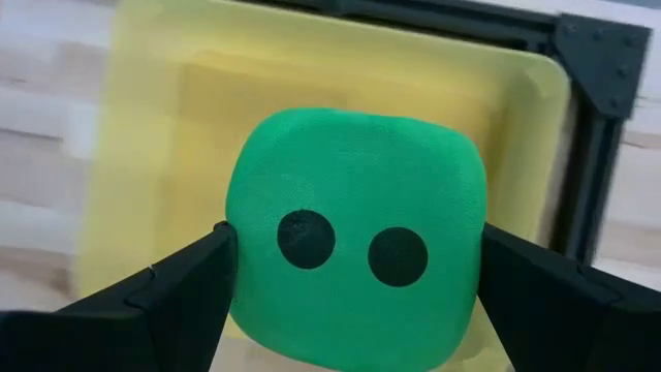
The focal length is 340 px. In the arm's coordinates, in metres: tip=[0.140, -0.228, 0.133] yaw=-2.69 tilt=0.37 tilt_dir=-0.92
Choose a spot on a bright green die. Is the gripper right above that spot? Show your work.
Bright green die: pixel (355, 240)
Going straight down, the gripper lands at: (361, 242)
Error right in the picture: about -0.002 m
Error up in the picture: about 0.002 m
Picture right, in the arm's axes = (cos(yaw), sin(yaw)) = (cos(-2.69), sin(-2.69)) = (-0.900, -0.436)
Picture up, in the arm's axes = (-sin(yaw), cos(yaw)) = (0.436, -0.900)
Move = error right * picture right + error up * picture up = -0.002 * (-0.900, -0.436) + 0.002 * (0.436, -0.900) = (0.003, -0.001) m
Target = tip + move = (0.140, -0.228) + (0.003, -0.001) = (0.143, -0.229) m
Length of the move = sqrt(0.003^2 + (-0.001)^2) = 0.003 m
Lined up (within 0.02 m)? 0.003 < 0.02, so yes
